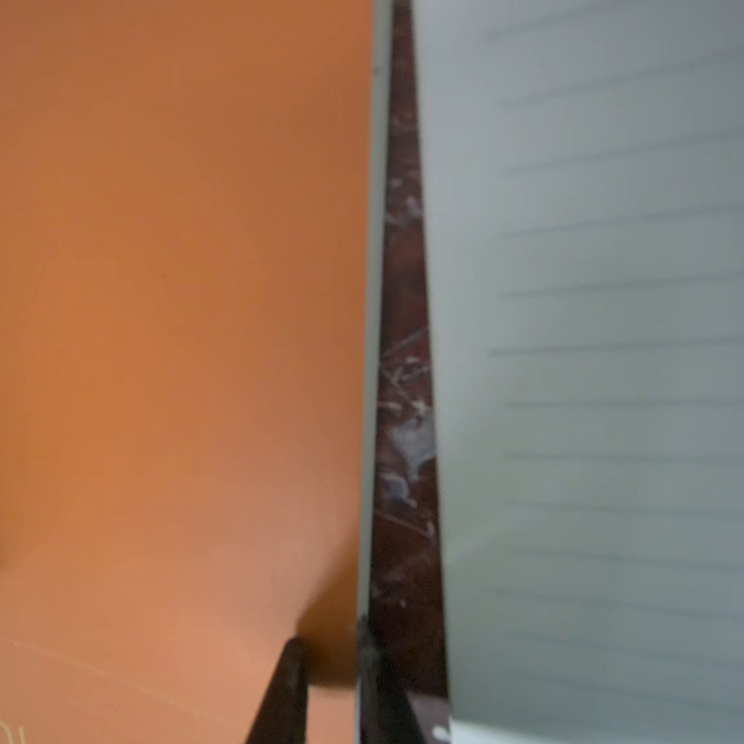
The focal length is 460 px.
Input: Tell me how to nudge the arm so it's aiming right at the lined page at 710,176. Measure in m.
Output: Just 0.05 metres to the right and 0.09 metres up.
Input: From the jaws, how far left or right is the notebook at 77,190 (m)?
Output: 0.05 metres to the left, more or less.
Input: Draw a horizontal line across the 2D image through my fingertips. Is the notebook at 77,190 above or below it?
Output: The notebook at 77,190 appears above the fingertips in the 2D image.
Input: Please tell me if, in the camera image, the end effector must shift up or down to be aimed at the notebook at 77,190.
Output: Camera frame says up.
